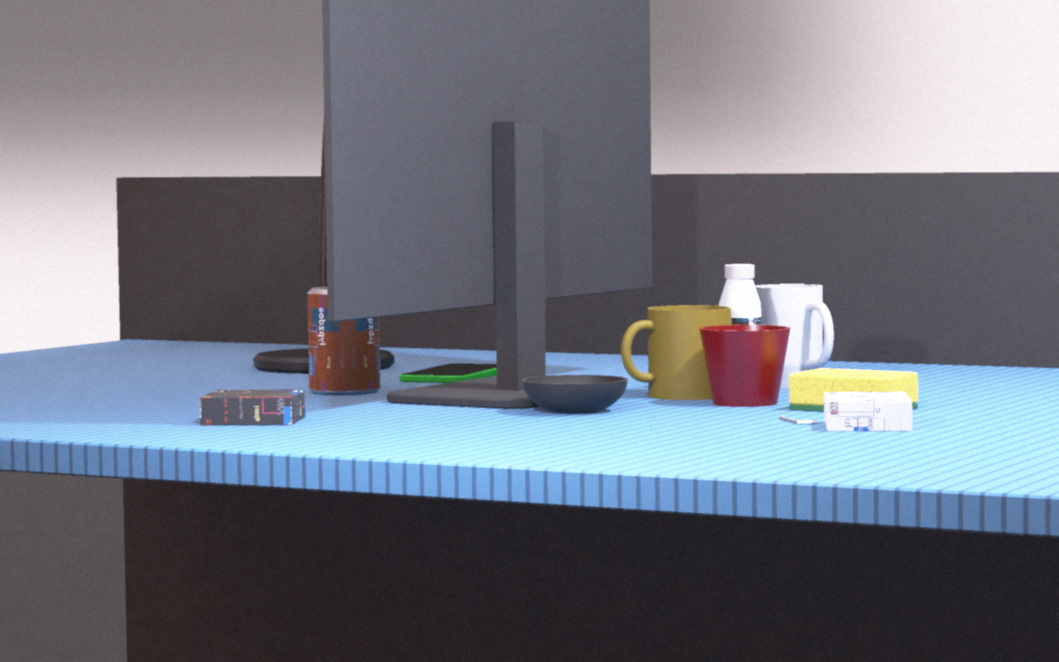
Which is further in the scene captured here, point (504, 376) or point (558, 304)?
point (558, 304)

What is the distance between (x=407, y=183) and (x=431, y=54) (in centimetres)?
13.2

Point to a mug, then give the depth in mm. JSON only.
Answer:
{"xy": [675, 350], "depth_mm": 2643}

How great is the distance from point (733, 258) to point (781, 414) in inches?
26.80

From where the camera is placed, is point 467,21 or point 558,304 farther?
point 558,304

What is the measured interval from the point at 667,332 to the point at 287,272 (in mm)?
936

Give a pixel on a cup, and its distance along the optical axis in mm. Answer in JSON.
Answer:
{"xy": [745, 363], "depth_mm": 2554}

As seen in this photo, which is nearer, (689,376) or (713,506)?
(713,506)

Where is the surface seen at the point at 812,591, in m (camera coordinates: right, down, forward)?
(0.334, 0.308, 3.127)

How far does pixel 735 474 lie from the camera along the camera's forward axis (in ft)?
6.698

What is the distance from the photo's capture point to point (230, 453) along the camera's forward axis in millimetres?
2243

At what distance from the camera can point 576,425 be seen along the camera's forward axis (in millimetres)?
2413

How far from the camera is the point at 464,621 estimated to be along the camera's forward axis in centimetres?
336.4

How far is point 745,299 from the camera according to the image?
2.697m

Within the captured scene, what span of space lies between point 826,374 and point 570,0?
1.738 ft

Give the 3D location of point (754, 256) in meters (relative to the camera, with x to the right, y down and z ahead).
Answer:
(0.267, -0.089, 3.135)

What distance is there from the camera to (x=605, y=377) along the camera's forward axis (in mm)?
2575

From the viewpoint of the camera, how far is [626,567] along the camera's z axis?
127.77 inches

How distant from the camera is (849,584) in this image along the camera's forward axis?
10.182 feet
